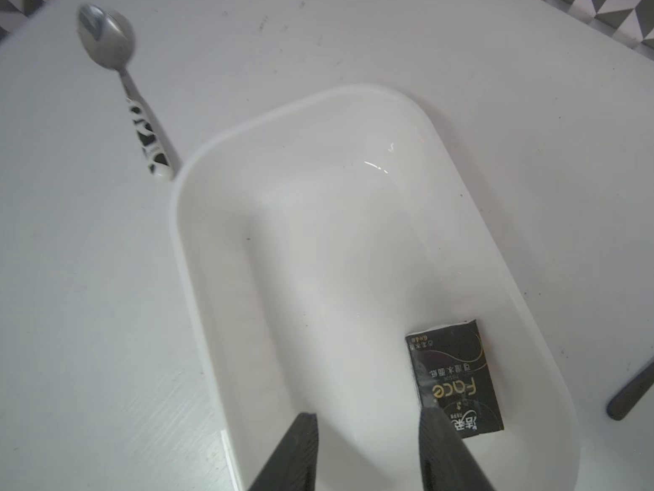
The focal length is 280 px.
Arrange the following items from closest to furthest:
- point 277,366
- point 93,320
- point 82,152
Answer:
point 277,366 < point 93,320 < point 82,152

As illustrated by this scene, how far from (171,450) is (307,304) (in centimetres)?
13.5

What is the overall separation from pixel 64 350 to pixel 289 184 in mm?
211

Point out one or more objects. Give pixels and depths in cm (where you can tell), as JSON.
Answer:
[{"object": "black-and-white handle", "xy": [139, 121], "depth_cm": 26.7}, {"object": "box", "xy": [188, 239]}]

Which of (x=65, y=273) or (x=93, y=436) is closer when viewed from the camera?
(x=93, y=436)

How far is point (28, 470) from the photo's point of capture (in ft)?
0.677

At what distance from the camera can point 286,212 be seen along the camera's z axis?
235 mm

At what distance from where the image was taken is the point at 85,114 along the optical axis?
277 mm

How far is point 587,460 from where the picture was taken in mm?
177

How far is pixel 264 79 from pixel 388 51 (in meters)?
0.120

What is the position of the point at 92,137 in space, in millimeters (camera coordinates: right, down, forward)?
(-212, -90, 270)

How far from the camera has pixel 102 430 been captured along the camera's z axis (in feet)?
0.684

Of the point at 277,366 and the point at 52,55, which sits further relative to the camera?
the point at 52,55

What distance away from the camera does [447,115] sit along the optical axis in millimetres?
250

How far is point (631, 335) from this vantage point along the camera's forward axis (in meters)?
0.195

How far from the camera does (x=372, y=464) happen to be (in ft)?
0.605

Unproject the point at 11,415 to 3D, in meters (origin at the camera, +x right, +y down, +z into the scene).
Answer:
(-0.232, 0.117, 0.217)

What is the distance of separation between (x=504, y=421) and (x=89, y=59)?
456 millimetres
